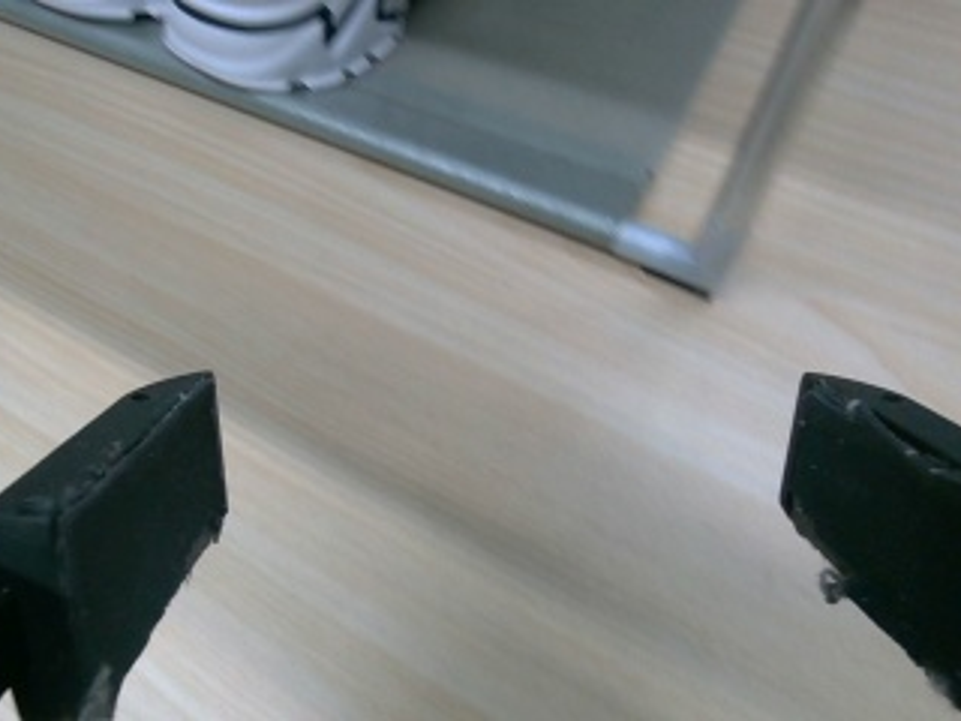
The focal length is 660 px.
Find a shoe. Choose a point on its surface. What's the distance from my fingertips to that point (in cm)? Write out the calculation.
Where the fingertips would meet: pixel (498, 398), depth ≈ 11.2 cm
Shoe: pixel (280, 46), depth ≈ 23.6 cm
Ahead = object depth - fingertip depth = 23.6 - 11.2 = 12.4 cm
Right of the fingertips ≈ -6.9 cm
Down from the fingertips ≈ -12.0 cm
Straight-line distance = sqrt(ahead^2 + right^2 + down^2) = sqrt(12.4^2 + (-6.9)^2 + (-12.0)^2) = 18.6 cm
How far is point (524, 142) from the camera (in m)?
0.235
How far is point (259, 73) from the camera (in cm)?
24.1
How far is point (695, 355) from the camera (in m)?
0.197
